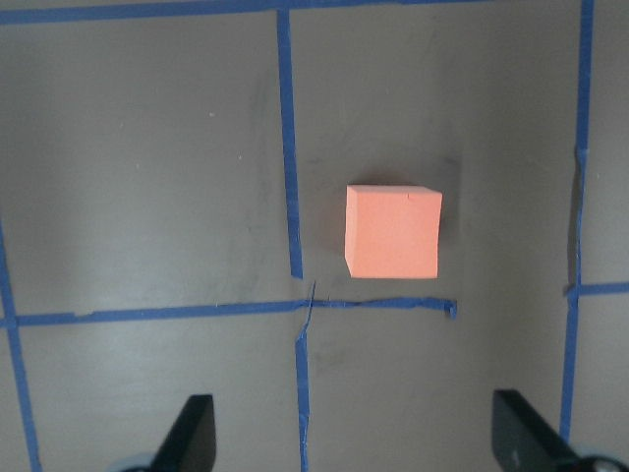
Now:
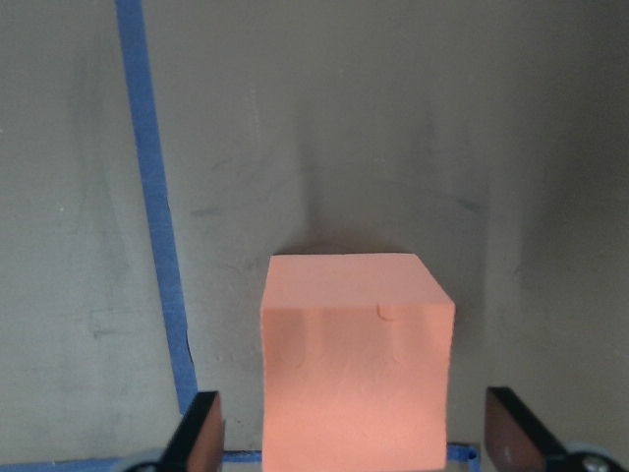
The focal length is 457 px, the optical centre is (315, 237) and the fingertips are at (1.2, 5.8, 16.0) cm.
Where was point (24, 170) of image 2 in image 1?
[223, 136]
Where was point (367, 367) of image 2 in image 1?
[399, 225]
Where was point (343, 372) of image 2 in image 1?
[388, 227]
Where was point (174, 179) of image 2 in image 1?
[299, 143]
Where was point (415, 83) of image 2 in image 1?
[424, 97]
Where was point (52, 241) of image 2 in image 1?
[233, 175]
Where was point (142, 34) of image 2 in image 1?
[290, 68]
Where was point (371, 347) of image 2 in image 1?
[401, 215]
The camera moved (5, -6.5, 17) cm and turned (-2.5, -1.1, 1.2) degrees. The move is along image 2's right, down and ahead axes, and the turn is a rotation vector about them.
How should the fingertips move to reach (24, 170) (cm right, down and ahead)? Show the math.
Match in image 1: (223, 136)
Lens distortion: small
With the camera's turn undone = (223, 136) rotated by (2.5, 1.1, -1.2) degrees = (229, 117)
Shift in x = 229 - 24 = 205 px
Pixels from centre = 229 - 315 = -86 px
Depth = (focal length * move right - pixels from centre * move ahead) / shift = (457 * 5 - (-86) * 17) / 205 = (2285 - (-1462)) / 205 = 3747 / 205 = 18.3 cm
Right of the camera = (x - centre x) * depth / focal length = (24 - 315) * 18.3 / 457 = -11.7 cm
Down from the camera = (y - centre y) * depth / focal length = (170 - 237) * 18.3 / 457 = -2.7 cm
From the fingertips = (right, down, depth) - fingertips = (-11.7, -2.7, 18.3) - (1.2, 5.8, 16.0) = (-12.9, -8.5, 2.3) cm
Between the fingers? no
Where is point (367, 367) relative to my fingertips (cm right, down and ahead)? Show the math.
Match in image 1: (399, 225)
Lens distortion: small
With the camera's turn undone = (399, 225) rotated by (2.5, 1.1, -1.2) degrees = (408, 203)
Shift in y = 203 - 367 = -164 px
Pixels from centre = 203 - 237 = -34 px
Depth = (focal length * move down - pixels from centre * move ahead) / shift = (457 * (-6.5) - (-34) * 17) / (-164) = (-2970.5 - (-578)) / (-164) = -2392.5 / (-164) = 14.6 cm
Right of the camera = (x - centre x) * depth / focal length = (367 - 315) * 14.6 / 457 = 1.7 cm
Down from the camera = (y - centre y) * depth / focal length = (367 - 237) * 14.6 / 457 = 4.2 cm
From the fingertips = (right, down, depth) - fingertips = (1.7, 4.2, 14.6) - (1.2, 5.8, 16.0) = (0.5, -1.6, -1.4) cm
Between the fingers? maybe
